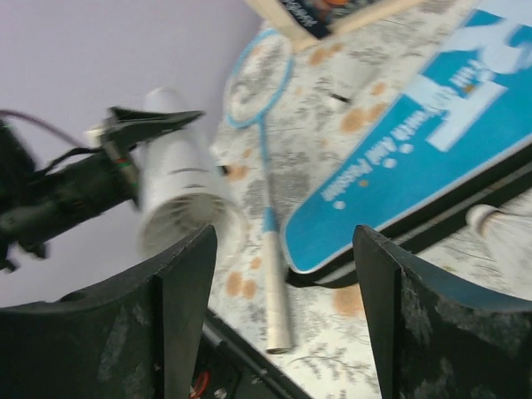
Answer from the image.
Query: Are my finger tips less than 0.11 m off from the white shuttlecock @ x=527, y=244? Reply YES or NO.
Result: NO
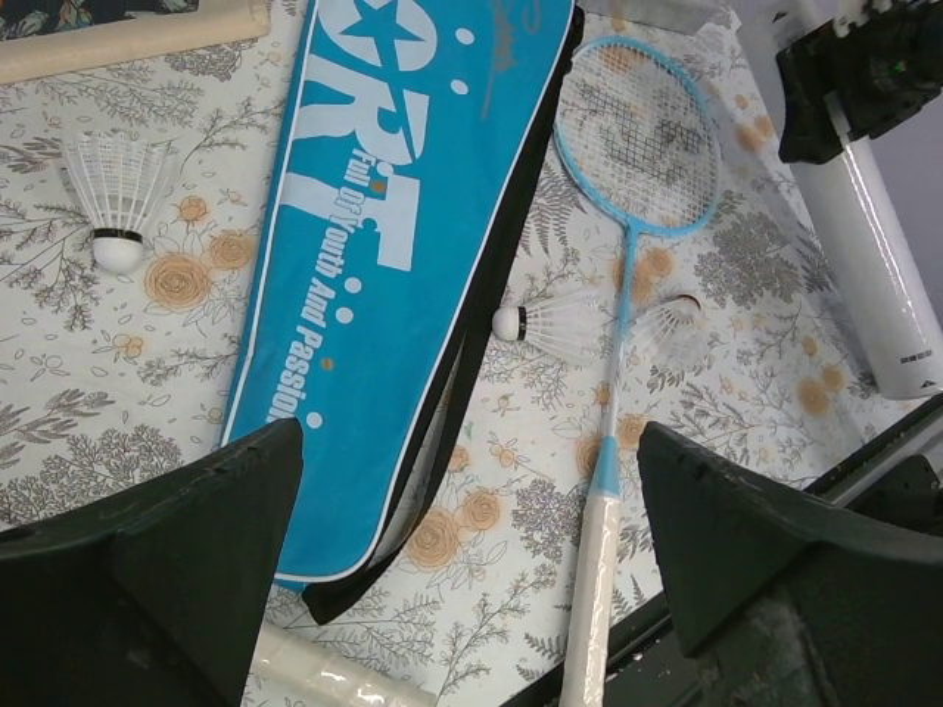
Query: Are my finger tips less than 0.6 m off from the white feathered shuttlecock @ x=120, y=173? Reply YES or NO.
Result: YES
